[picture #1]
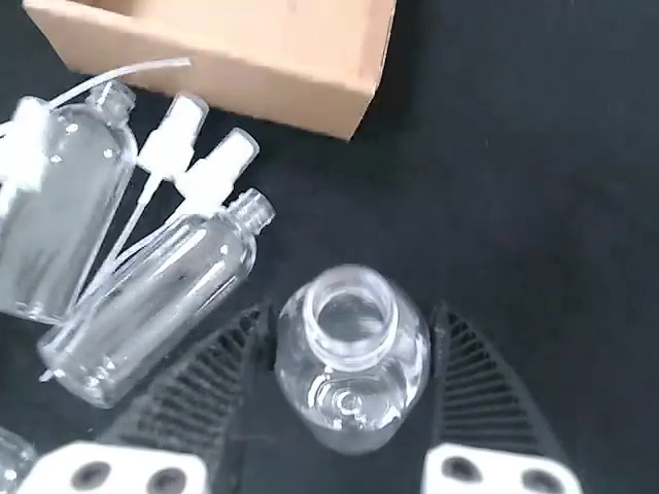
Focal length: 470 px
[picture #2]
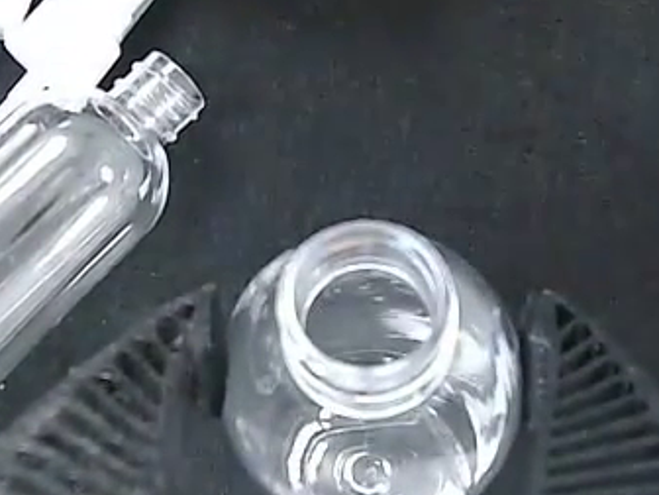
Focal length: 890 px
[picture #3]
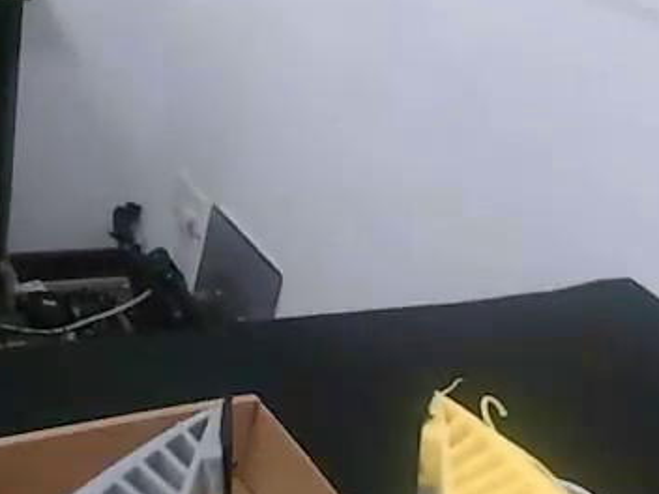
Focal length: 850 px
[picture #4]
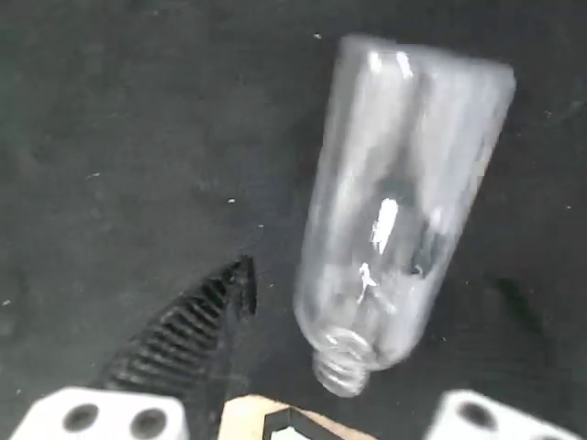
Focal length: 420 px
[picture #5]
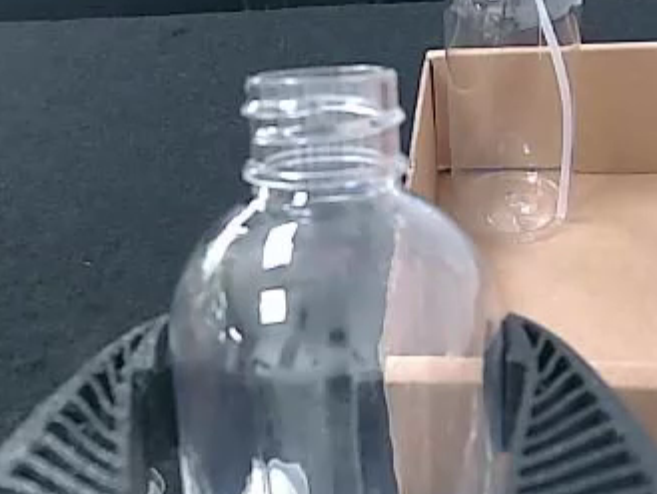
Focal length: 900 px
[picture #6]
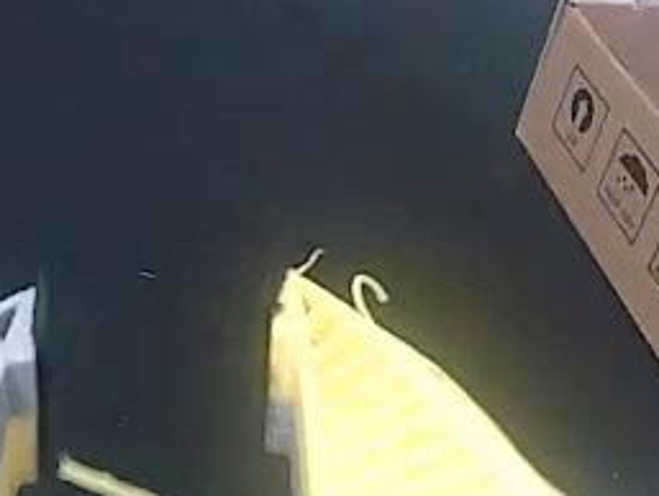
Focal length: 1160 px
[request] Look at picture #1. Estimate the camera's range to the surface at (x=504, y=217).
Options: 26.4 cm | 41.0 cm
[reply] 26.4 cm
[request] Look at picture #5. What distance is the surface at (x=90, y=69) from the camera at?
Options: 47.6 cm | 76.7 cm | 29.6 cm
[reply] 47.6 cm
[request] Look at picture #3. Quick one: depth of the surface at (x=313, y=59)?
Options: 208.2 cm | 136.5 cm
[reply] 136.5 cm
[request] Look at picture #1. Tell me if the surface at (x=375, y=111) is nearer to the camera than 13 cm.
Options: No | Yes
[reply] No
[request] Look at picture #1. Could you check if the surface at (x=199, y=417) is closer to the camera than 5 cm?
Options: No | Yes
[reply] No
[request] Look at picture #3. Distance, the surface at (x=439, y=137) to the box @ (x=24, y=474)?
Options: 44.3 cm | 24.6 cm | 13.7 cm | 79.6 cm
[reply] 79.6 cm
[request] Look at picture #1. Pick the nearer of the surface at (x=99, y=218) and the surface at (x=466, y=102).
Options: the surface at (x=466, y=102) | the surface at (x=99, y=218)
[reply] the surface at (x=99, y=218)
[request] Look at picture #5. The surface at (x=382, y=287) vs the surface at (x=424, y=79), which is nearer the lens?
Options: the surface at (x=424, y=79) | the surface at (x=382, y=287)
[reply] the surface at (x=382, y=287)
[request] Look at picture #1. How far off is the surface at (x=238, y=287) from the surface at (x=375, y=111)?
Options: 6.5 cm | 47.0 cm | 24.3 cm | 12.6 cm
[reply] 12.6 cm
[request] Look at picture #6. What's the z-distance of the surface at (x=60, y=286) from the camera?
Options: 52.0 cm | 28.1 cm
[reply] 28.1 cm
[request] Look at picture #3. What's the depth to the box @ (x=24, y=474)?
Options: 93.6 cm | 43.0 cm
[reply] 43.0 cm
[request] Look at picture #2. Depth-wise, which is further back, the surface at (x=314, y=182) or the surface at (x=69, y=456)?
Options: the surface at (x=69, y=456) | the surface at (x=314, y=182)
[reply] the surface at (x=314, y=182)
